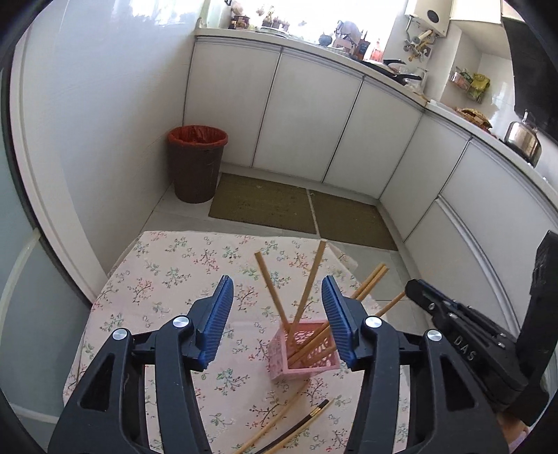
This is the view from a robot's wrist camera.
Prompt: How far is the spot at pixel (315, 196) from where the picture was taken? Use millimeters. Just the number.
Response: 1224

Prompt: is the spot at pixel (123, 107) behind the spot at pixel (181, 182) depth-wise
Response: No

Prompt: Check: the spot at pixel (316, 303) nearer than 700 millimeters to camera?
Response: Yes

